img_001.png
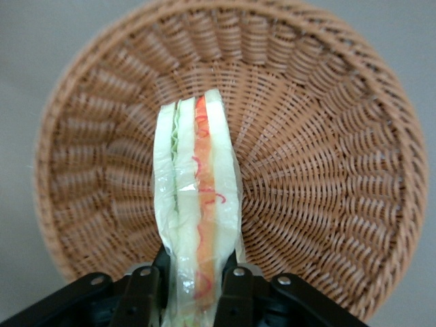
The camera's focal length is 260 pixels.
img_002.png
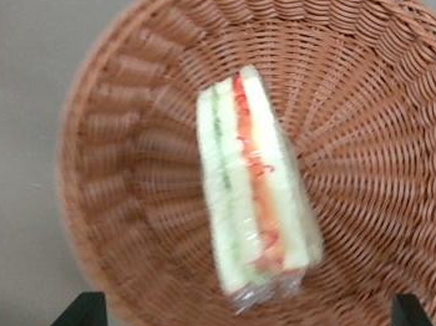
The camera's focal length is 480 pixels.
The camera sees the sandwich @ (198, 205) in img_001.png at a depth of 5.7 inches.
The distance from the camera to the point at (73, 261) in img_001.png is 8.7 inches.
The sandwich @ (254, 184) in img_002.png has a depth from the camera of 10.5 inches.
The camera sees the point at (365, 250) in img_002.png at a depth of 13.8 inches.
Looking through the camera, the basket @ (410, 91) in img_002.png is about 13.0 inches away.
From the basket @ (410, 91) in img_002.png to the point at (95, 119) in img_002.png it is 8.7 inches.
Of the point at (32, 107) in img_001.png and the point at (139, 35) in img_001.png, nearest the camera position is the point at (139, 35) in img_001.png.
